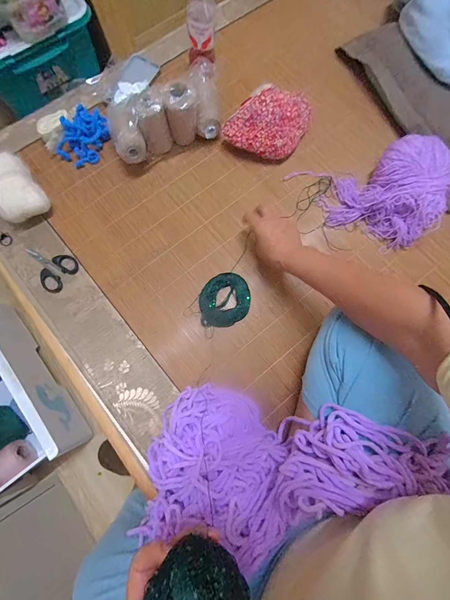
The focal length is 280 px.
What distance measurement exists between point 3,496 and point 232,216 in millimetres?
955

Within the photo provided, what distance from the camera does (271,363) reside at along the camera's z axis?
0.516m

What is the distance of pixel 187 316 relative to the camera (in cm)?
52.8

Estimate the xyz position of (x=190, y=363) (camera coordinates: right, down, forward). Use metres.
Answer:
(-0.064, 0.116, 0.512)

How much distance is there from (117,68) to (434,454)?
3.031 feet

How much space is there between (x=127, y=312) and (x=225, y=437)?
0.937ft

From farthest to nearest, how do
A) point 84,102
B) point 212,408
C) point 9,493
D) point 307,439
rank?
point 9,493 > point 84,102 > point 212,408 > point 307,439

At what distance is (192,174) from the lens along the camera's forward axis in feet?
1.969

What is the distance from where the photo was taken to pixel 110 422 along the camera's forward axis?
49.4 cm

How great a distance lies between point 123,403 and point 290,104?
0.662 m

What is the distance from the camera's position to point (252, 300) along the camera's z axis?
54.0 cm

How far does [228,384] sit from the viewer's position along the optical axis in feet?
1.636

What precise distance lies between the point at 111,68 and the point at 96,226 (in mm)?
391

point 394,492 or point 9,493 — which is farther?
point 9,493

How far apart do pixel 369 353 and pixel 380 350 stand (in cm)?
1.4

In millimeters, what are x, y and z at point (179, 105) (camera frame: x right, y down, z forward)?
(-84, -356, 510)

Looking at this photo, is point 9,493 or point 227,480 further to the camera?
point 9,493

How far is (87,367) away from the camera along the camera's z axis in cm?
51.1

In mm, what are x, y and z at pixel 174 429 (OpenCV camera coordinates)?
(-80, 205, 440)

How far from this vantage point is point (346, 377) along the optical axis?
15.07 inches

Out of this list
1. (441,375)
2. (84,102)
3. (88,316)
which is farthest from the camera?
(84,102)

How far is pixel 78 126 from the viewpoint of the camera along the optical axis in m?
0.596

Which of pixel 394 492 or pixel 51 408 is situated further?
pixel 51 408
